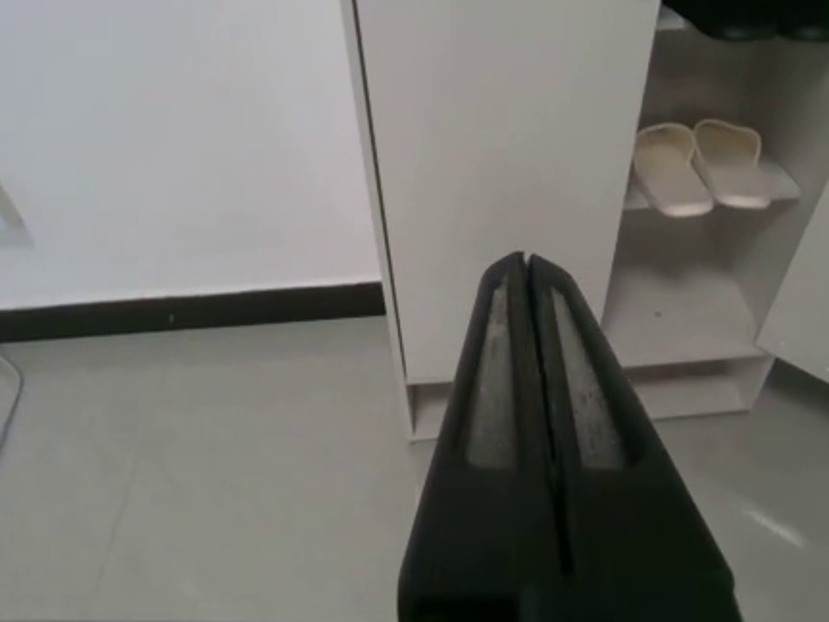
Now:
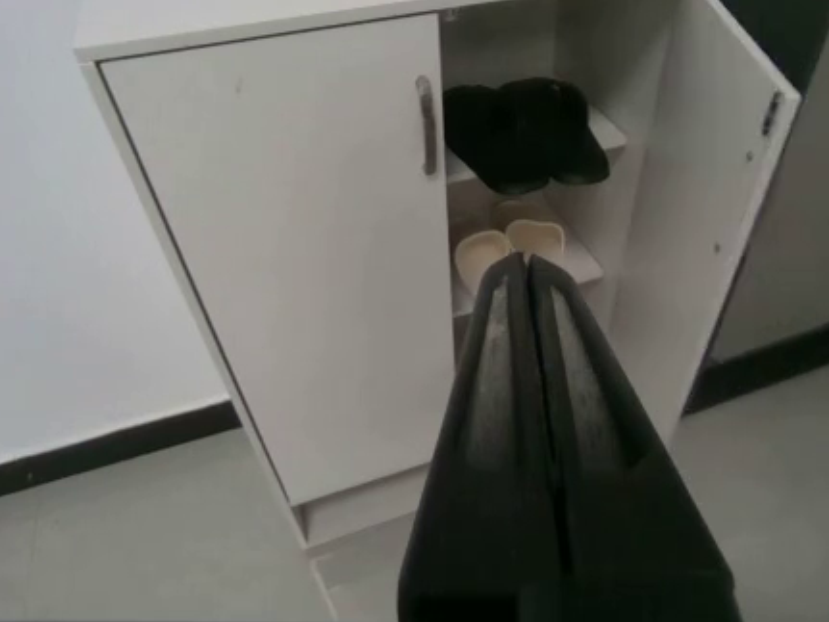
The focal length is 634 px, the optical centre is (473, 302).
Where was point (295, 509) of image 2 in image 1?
[409, 389]
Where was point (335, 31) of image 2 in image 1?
out of view
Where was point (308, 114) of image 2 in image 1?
out of view
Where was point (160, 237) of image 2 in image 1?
out of view
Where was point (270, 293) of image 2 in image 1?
[447, 100]
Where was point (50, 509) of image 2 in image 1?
[183, 353]
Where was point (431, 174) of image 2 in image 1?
out of view
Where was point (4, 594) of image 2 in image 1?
[130, 417]
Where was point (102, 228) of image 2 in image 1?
[283, 62]
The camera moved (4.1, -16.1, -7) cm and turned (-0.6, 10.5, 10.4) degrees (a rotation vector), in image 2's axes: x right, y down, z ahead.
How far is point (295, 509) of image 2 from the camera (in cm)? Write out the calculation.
Same point in image 1: (409, 389)
Lens distortion: small
Without the rotation = (409, 389) rotated by (0.6, -10.5, -10.4) degrees = (306, 406)
Shift in y = 406 − 509 = -103 px
Pixels from centre = 406 − 302 = 104 px
Depth = (focal length × move down − pixels from centre × move ahead) ÷ shift = (634 × (-16.1) − 104 × (-7)) ÷ (-103) = (-10207.4 − (-728)) ÷ (-103) = -9479.4 ÷ (-103) = 92.0 cm
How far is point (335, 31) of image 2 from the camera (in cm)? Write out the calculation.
Same point in image 1: out of view, so can't triangulate
Depth by eye ≈ 47.8 cm
